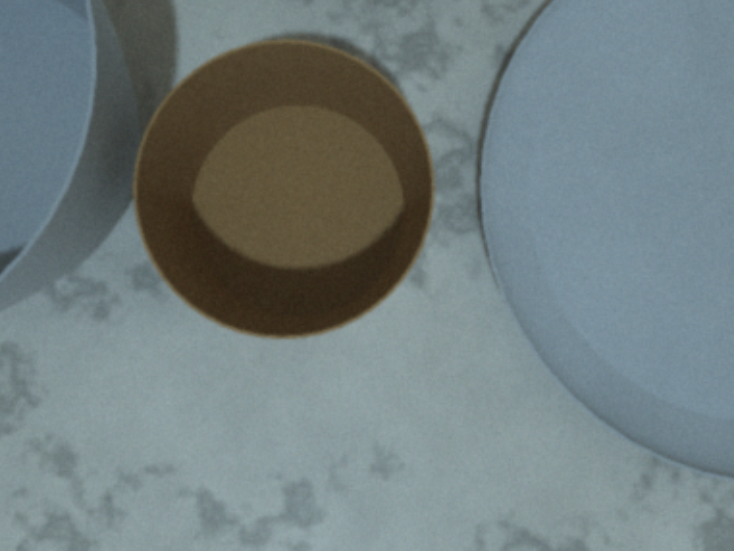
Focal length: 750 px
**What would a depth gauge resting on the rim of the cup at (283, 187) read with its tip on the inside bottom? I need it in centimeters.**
7 centimeters

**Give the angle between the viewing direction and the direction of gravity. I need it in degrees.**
2 deg

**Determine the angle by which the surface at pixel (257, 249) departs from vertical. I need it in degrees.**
90 deg

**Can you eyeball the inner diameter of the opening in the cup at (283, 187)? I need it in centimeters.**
9 centimeters

